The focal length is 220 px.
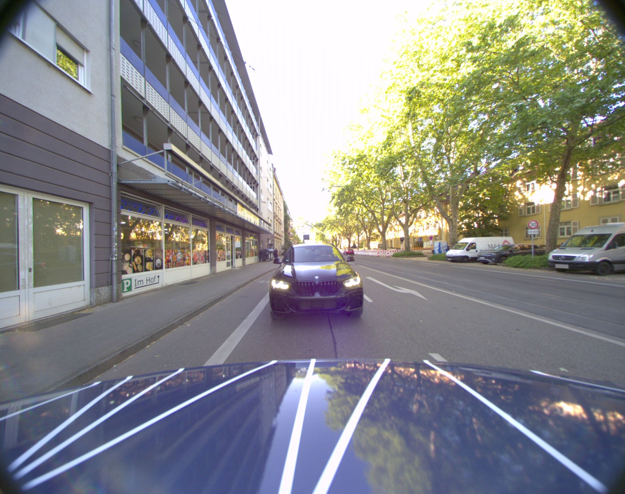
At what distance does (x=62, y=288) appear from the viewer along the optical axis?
183 inches

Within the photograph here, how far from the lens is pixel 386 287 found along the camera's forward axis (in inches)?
350

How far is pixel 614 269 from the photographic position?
35.4ft

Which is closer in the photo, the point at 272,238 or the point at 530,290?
the point at 530,290

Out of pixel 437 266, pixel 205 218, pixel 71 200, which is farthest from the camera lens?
pixel 437 266

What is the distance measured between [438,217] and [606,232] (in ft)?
118

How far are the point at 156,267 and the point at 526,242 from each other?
1497 inches

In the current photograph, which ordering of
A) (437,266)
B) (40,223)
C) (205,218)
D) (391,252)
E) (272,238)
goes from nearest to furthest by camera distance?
(40,223)
(205,218)
(437,266)
(272,238)
(391,252)

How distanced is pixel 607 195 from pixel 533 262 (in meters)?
16.1

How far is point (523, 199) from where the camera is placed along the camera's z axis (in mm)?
27908

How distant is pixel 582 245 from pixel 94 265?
22.1 m

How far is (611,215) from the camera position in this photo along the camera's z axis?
1996 cm

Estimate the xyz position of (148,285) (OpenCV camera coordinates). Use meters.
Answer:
(-5.38, 1.18, 7.16)

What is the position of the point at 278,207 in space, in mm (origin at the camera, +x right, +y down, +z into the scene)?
(-7127, -8373, 44289)

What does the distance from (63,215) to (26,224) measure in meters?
0.72

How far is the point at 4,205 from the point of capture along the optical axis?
149 inches

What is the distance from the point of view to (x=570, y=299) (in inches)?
251

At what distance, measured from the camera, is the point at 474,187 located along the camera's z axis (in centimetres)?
3029

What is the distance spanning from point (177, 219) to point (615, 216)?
34.8 m

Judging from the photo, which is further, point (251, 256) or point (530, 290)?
point (251, 256)

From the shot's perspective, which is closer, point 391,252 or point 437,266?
point 437,266

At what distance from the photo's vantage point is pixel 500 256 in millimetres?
17076

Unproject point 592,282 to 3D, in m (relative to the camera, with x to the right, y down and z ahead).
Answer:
(12.34, 1.45, 9.71)
